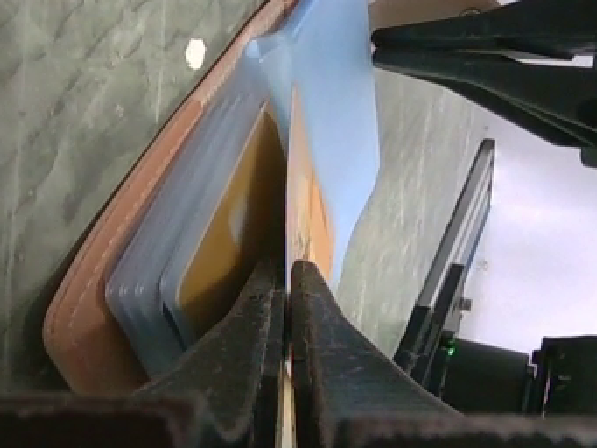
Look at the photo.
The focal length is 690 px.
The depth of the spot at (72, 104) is 10.8 centimetres.
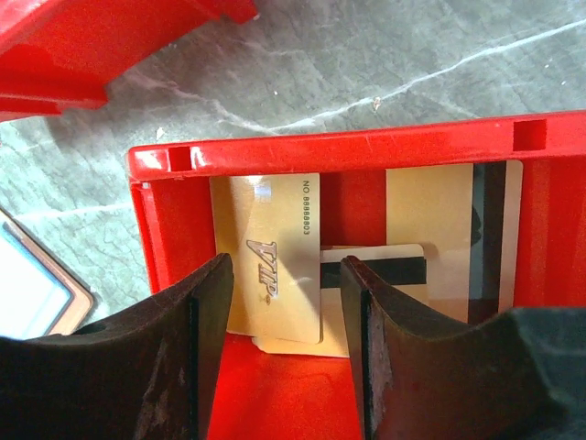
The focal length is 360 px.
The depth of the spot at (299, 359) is 17.6 centimetres.
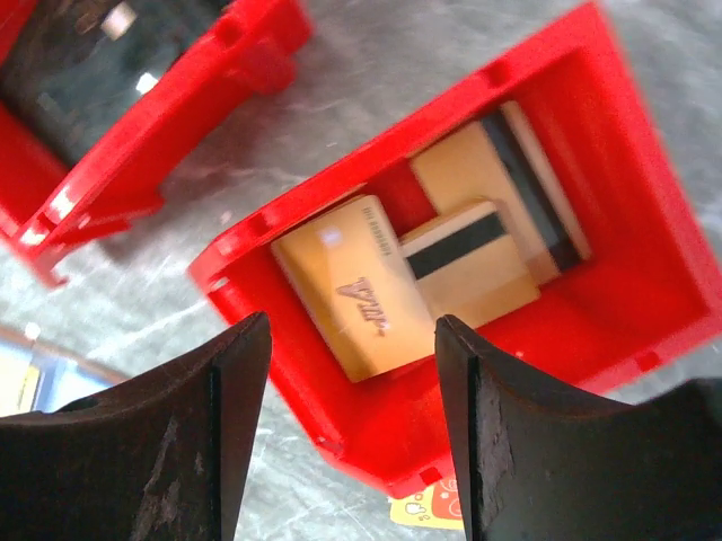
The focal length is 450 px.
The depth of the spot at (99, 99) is 20.7 centimetres.
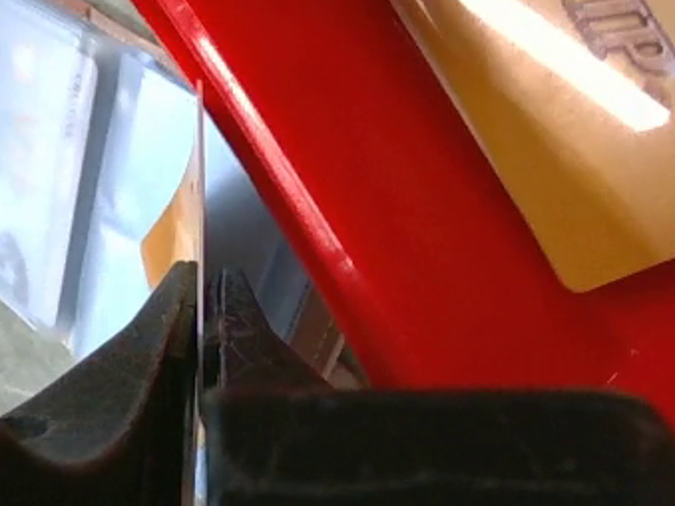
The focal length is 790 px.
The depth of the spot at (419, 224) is 12.6 centimetres.
